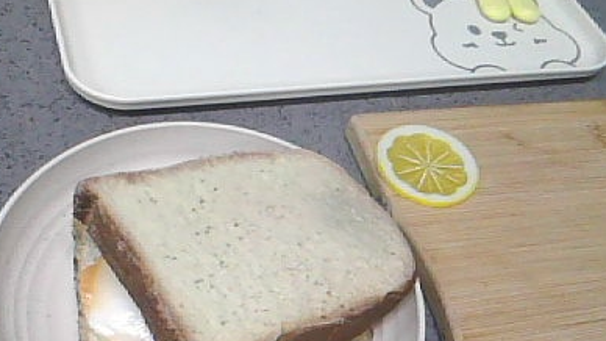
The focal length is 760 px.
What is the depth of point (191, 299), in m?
0.30
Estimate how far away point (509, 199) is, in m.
0.42
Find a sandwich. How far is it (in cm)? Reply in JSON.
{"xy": [239, 276], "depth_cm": 31.1}
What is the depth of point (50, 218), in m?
0.37
